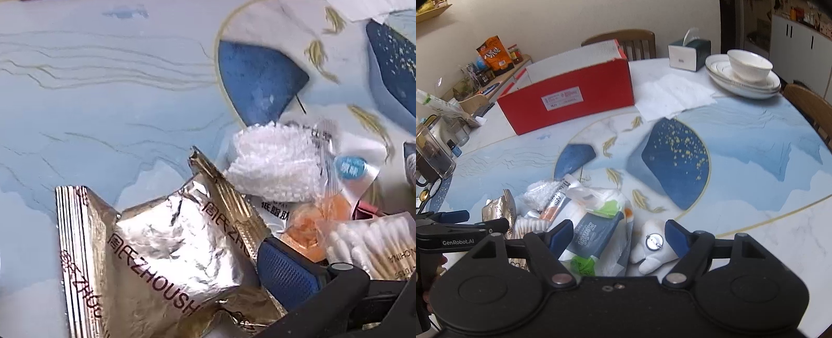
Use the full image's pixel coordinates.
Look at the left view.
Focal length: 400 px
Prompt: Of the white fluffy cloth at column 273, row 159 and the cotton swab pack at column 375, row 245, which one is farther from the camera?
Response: The white fluffy cloth is further away.

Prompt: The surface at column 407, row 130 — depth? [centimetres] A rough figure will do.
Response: I'd estimate 28 centimetres.

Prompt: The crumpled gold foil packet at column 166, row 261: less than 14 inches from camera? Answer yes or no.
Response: yes

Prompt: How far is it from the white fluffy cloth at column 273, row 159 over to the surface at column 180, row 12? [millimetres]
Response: Around 167 millimetres, point to point.

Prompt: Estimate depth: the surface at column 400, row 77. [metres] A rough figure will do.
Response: About 0.32 metres from the camera.

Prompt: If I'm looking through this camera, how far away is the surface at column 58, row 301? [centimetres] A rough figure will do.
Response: About 17 centimetres.

